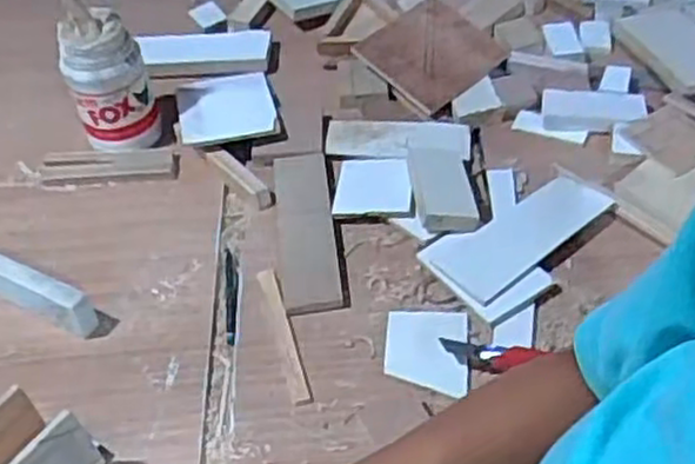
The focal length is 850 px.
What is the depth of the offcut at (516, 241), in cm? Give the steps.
Opposite edges: (447, 285), (581, 181)
True size ≈ 15.4 cm
Apparent size = √((581 - 447)² + (285 - 181)²) = 170 px
Depth = focal length · true size / apparent size = 850 · 15.4 / 170 = 77.0 cm
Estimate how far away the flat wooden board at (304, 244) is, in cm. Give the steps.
Opposite edges: (295, 155), (317, 312)
True size ≈ 14.8 cm
Apparent size = √((317 - 295)² + (312 - 155)²) = 159 px
Depth = focal length · true size / apparent size = 850 · 14.8 / 159 = 79.1 cm
